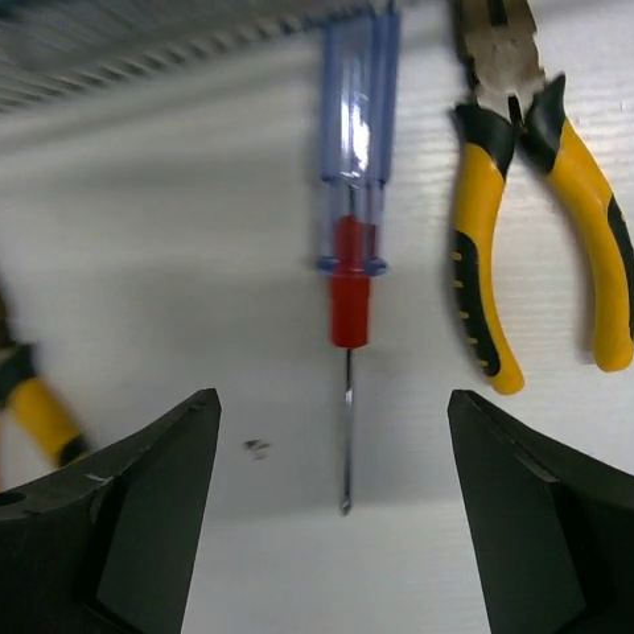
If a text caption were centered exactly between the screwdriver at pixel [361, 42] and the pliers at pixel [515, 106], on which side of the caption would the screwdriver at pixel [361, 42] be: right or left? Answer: Left
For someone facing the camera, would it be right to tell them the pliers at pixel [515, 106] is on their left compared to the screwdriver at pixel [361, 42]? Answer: Yes
